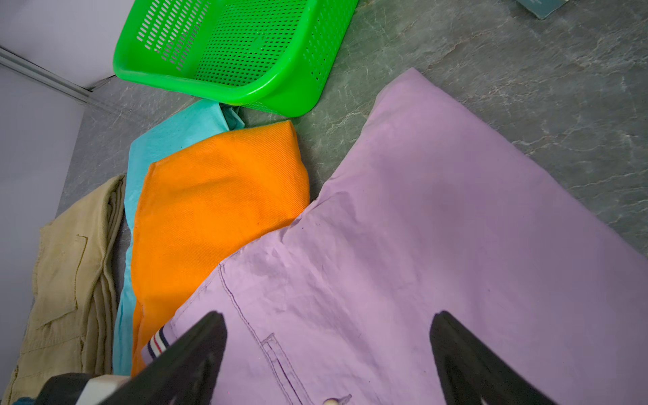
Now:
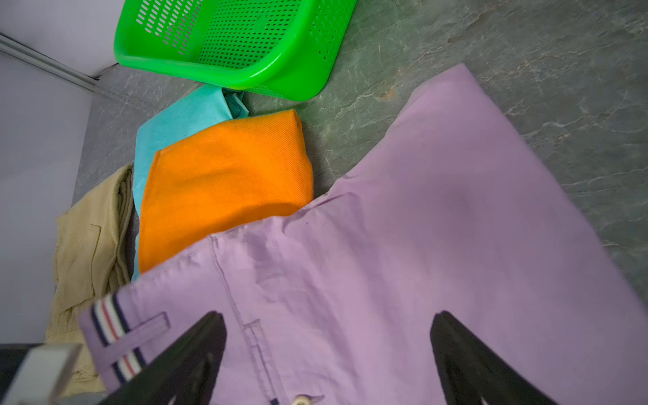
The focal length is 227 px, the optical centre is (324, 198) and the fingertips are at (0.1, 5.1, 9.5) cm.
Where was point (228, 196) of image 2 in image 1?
[225, 204]
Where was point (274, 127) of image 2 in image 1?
[270, 136]
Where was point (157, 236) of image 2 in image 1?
[151, 246]
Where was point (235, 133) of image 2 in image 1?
[232, 143]
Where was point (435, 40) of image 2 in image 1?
[417, 65]
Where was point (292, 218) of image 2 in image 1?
[288, 227]
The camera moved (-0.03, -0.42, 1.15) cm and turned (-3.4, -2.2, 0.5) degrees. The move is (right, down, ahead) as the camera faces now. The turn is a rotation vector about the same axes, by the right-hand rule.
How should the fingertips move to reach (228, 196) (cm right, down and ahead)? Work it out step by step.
Same point in image 1: (225, 204)
Lens distortion: small
Corrected for the turn = (225, 204) rotated by (3.4, 2.2, -0.5) degrees = (235, 191)
Parallax in x = 235 - 228 = 7 px, too small to triangulate
Estimated depth: about 24.6 cm
Right of the camera = (x - centre x) * depth / focal length = (228 - 324) * 24.6 / 227 = -10.4 cm
Down from the camera = (y - centre y) * depth / focal length = (196 - 198) * 24.6 / 227 = -0.2 cm
From the fingertips = (right, down, depth) - fingertips = (-10.4, -0.2, 24.6) - (0.1, 5.1, 9.5) = (-10.5, -5.3, 15.1) cm
Is that point where the fingertips would close? no
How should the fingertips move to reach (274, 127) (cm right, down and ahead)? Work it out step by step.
Same point in image 1: (270, 136)
Lens distortion: small
Corrected for the turn = (270, 136) rotated by (3.4, 2.2, -0.5) degrees = (278, 122)
Parallax in y = 122 - 127 = -5 px, too small to triangulate
Estimated depth: about 24.5 cm
Right of the camera: about -5.4 cm
Down from the camera: about -7.1 cm
From the fingertips = (right, down, depth) - fingertips = (-5.4, -7.1, 24.5) - (0.1, 5.1, 9.5) = (-5.5, -12.2, 15.0) cm
Is that point where the fingertips would close? no
